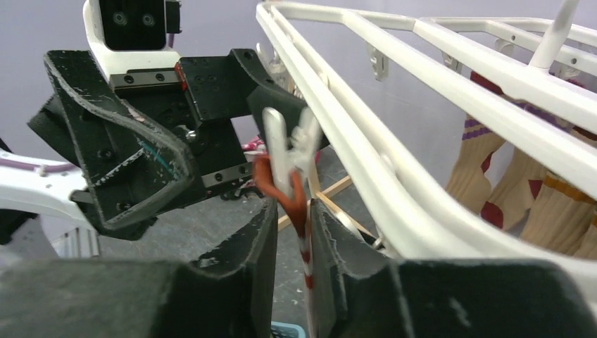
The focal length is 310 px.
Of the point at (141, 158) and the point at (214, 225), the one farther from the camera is the point at (214, 225).
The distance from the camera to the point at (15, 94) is 68 cm.
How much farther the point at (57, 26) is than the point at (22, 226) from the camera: 23 cm.
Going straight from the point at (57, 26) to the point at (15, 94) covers 18 cm.
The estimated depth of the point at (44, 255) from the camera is 48 cm.
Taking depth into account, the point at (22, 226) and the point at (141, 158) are 43 cm apart.
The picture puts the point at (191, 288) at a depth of 4 cm.
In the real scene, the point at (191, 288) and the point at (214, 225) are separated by 80 cm, point to point.
